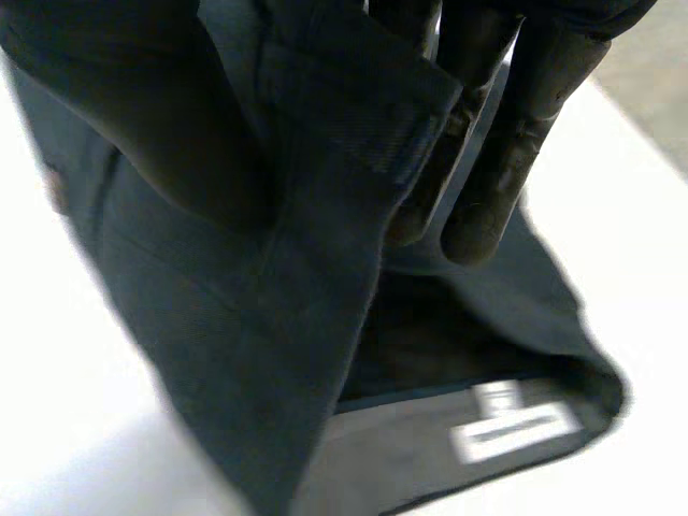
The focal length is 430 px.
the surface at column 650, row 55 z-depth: 24.0 in.
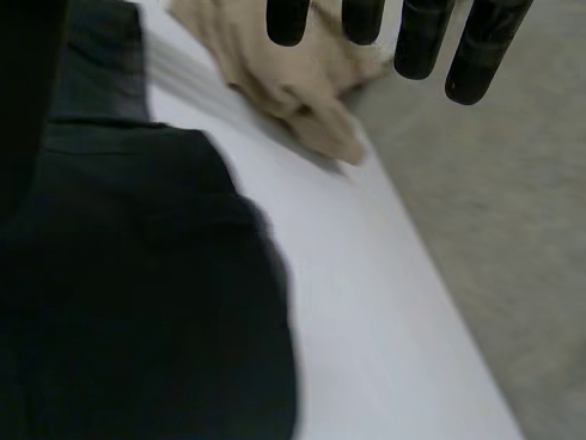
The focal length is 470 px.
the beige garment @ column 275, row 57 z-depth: 19.3 in.
